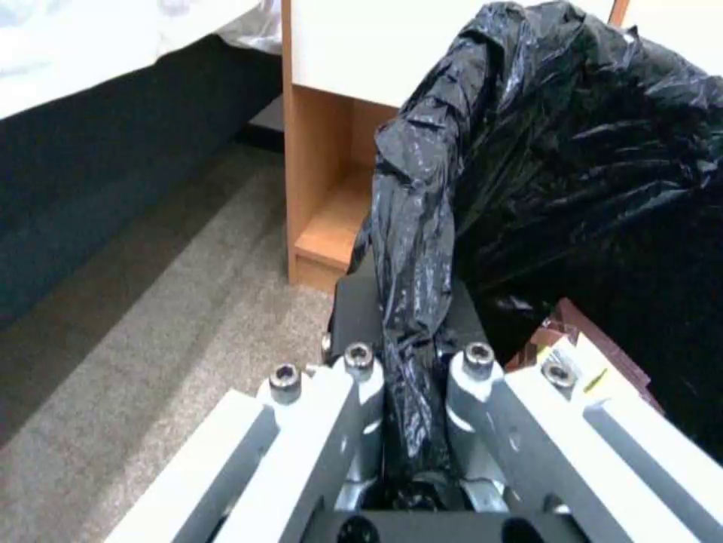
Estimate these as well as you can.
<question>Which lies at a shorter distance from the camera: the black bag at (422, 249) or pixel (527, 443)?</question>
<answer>Closer: pixel (527, 443)</answer>
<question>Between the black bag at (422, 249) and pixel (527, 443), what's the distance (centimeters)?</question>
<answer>4.9 centimeters or so.</answer>
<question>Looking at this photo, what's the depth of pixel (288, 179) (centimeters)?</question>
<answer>Its depth is about 59.5 centimeters.</answer>
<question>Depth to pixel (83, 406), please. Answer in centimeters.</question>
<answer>It's roughly 49.5 centimeters from the lens.</answer>
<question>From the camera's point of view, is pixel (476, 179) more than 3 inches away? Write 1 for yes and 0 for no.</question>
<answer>1</answer>
